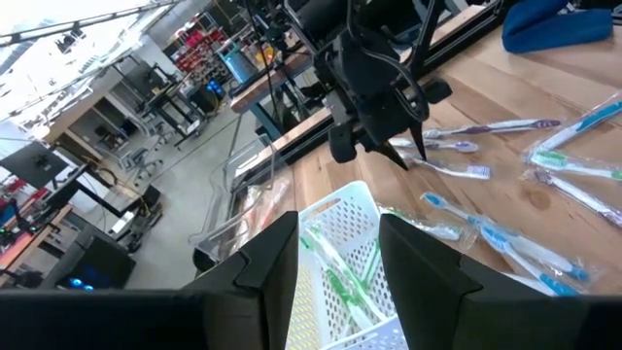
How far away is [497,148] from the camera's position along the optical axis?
1.361ft

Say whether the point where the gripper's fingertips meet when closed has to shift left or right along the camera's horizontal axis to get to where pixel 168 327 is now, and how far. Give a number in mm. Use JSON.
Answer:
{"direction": "left", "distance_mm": 26}

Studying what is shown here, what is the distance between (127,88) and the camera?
5.373 metres

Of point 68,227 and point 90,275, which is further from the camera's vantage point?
point 68,227

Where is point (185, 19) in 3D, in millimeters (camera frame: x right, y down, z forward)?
(-2176, -2682, 5308)

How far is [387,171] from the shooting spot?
1.711ft

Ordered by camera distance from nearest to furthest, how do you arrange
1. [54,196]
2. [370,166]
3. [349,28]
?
1. [349,28]
2. [370,166]
3. [54,196]

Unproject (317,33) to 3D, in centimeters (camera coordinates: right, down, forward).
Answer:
(0.5, -18.1, 39.4)

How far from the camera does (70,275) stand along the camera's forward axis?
2.769 metres

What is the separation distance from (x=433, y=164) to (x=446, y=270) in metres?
0.427

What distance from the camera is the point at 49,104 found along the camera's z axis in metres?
4.709

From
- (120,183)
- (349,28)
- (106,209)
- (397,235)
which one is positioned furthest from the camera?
(120,183)

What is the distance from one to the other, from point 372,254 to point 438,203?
0.352ft

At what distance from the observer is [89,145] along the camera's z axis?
16.916 feet

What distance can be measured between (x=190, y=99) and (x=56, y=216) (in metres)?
3.001

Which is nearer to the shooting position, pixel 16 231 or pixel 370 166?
pixel 370 166

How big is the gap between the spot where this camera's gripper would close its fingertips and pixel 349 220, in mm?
321

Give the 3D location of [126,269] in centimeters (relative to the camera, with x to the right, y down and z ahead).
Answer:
(-191.9, 94.9, 321.4)

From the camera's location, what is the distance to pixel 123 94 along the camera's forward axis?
5379 millimetres

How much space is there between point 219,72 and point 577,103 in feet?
19.473

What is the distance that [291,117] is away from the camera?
2562 millimetres

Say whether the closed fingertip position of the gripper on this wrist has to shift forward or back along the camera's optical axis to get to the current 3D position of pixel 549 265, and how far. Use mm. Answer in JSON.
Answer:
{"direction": "forward", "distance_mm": 170}

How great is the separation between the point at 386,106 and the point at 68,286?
3470mm

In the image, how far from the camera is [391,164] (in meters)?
0.527

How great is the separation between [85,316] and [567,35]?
634mm

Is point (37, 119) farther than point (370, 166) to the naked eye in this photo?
Yes

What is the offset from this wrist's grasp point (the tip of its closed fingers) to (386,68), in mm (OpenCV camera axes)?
(69, -138, 232)
